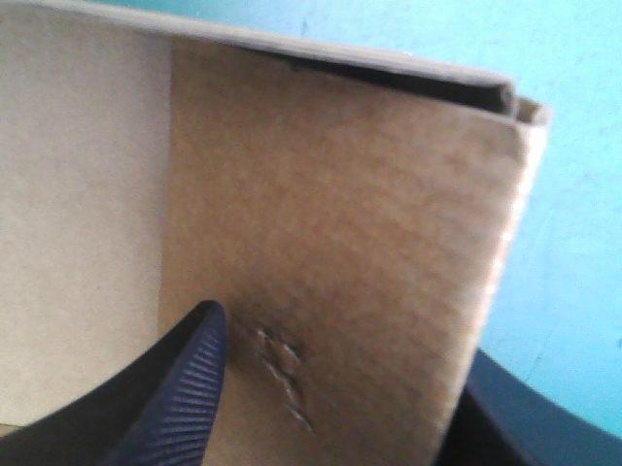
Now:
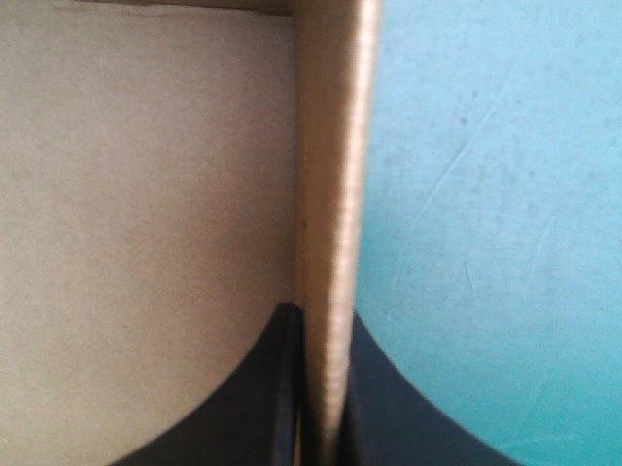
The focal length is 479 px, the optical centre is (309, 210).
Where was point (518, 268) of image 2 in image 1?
[522, 252]
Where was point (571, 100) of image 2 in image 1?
[570, 109]
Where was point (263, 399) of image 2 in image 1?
on the gripper
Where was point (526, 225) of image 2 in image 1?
[529, 215]
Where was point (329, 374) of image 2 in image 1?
moved
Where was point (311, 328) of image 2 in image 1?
on the gripper
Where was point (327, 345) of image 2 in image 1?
moved
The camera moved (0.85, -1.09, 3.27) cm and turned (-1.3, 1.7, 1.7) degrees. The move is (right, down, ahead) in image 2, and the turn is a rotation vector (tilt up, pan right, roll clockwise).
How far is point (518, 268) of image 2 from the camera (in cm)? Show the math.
Match in image 1: (522, 252)
Lens distortion: small
With the camera's turn undone = (522, 252) rotated by (1.3, -1.7, -1.7) degrees = (506, 235)
Disparity in y = 235 - 268 = -33 px
Pixels from centre = 235 - 210 = 25 px
Depth = (focal length * move down - pixels from centre * move ahead) / disparity = (479 * (-1.09) - 25 * 3.27) / (-33) = (-522.11 - 81.75) / (-33) = -603.86 / (-33) = 18.3 cm
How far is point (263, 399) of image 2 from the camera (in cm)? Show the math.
Match in image 1: it moves with the camera, so can't triangulate
Depth by eye ≈ 7.7 cm
